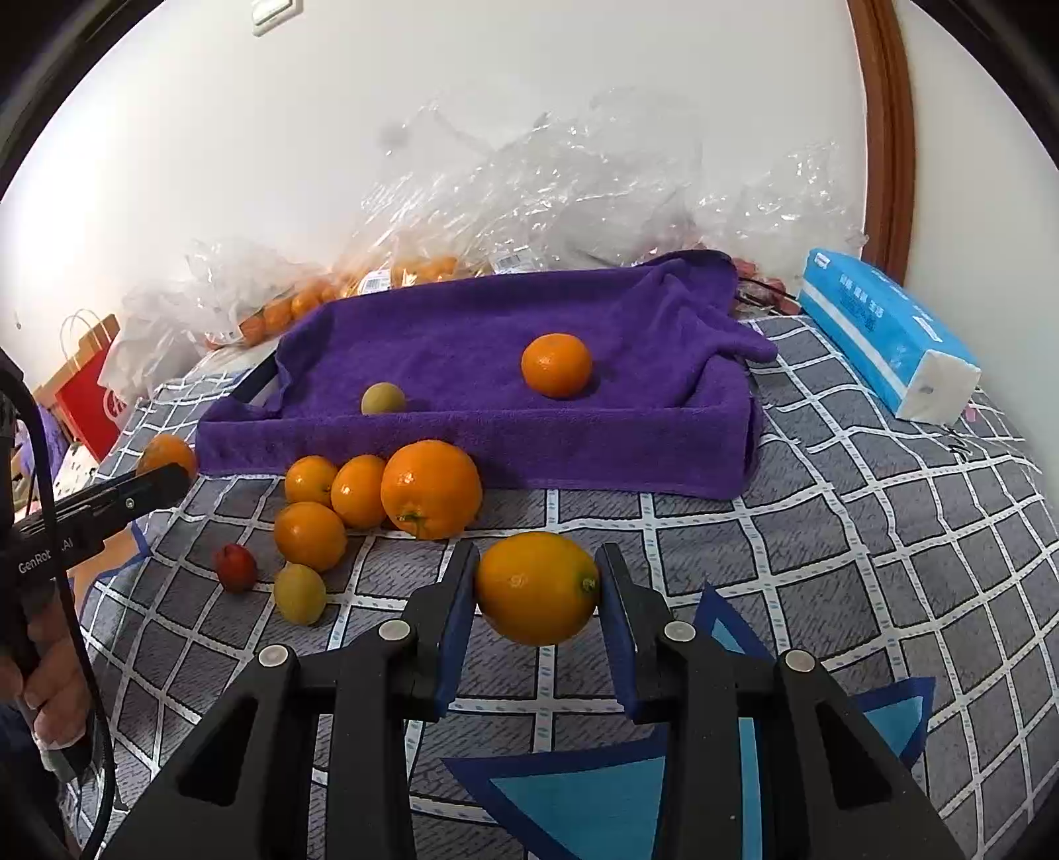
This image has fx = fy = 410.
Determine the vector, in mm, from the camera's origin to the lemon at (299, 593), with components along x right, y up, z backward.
(-94, -56, -135)
